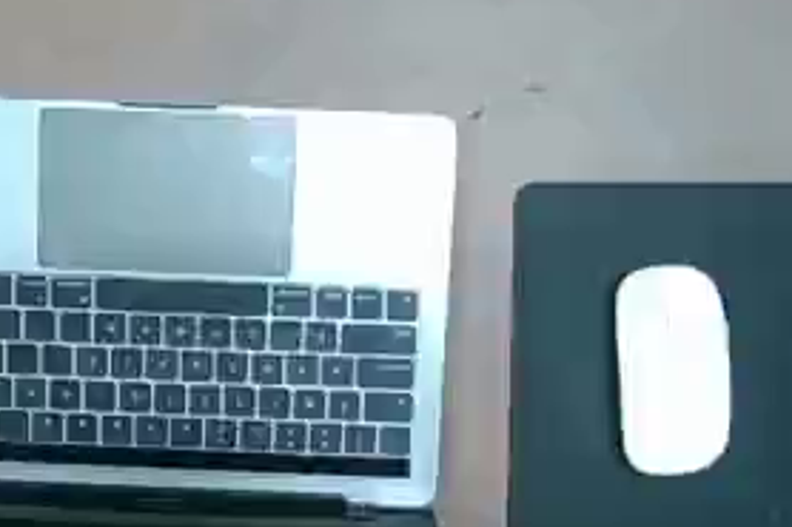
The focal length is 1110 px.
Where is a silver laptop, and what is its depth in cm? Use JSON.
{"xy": [178, 300], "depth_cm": 59.3}
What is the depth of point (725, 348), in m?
0.578
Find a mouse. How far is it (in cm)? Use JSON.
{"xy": [668, 303], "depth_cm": 57.8}
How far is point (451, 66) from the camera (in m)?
0.583
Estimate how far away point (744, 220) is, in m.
0.592
